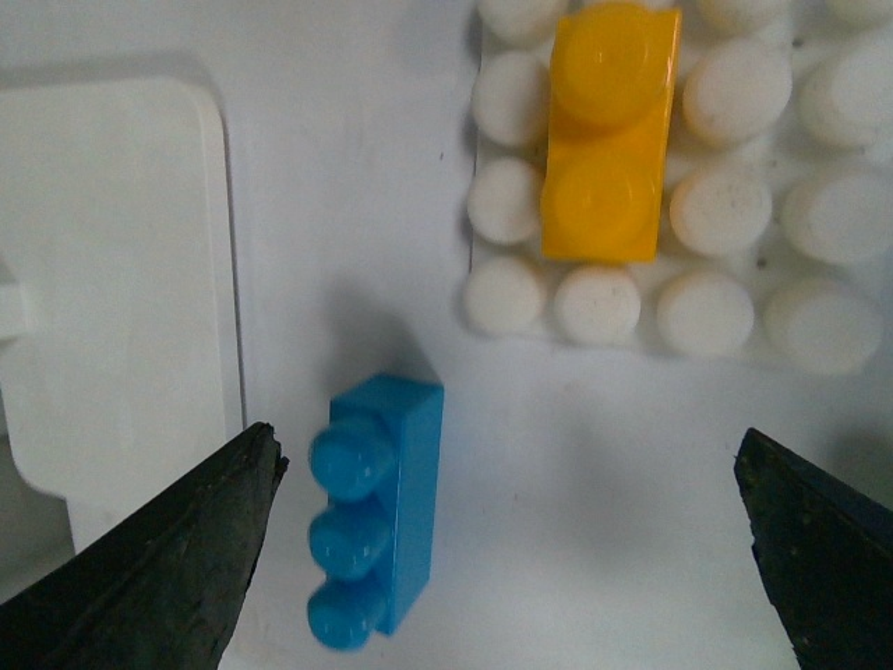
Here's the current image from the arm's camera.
The forward offset of the yellow block at (x=616, y=48) from the gripper's fingertips along the approach axis is 6 centimeters.
In the wrist camera image, the vertical offset of the yellow block at (x=616, y=48) from the gripper's pointing line is 6 centimeters up.
The lateral shift required before the jaws line up with the yellow block at (x=616, y=48) is 3 centimeters to the right.
